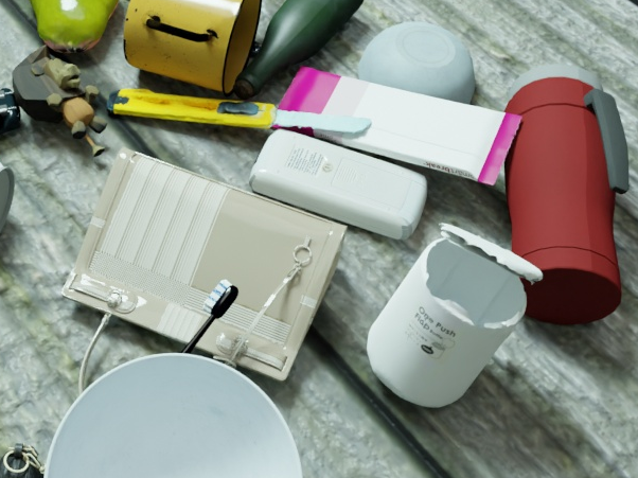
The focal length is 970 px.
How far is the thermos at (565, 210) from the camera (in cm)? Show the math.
Edges: (565, 64), (565, 325)
Physical size parallel to the image plane ≈ 20.0 cm
Size in pixels = 325 − 64 = 261 px
Distance = focal length × physical size ÷ size in pixels = 970 × 20.0 ÷ 261 = 74.3 cm
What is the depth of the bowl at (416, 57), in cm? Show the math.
Edges: (360, 56), (476, 81)
Physical size parallel to the image plane ≈ 10.5 cm
Size in pixels = √((476 − 360)² + (81 − 56)²) = 119 px
Distance = focal length × physical size ÷ size in pixels = 970 × 10.5 ÷ 119 = 85.6 cm
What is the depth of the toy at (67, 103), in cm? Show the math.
Edges: (15, 67), (106, 124)
Physical size parallel to the image plane ≈ 8.8 cm
Size in pixels = √((106 − 15)² + (124 − 67)²) = 107 px
Distance = focal length × physical size ÷ size in pixels = 970 × 8.8 ÷ 107 = 79.8 cm
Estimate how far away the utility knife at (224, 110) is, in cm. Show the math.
Edges: (108, 99), (368, 128)
Physical size parallel to the image plane ≈ 21.7 cm
Size in pixels = √((368 − 108)² + (128 − 99)²) = 262 px
Distance = focal length × physical size ÷ size in pixels = 970 × 21.7 ÷ 262 = 80.3 cm
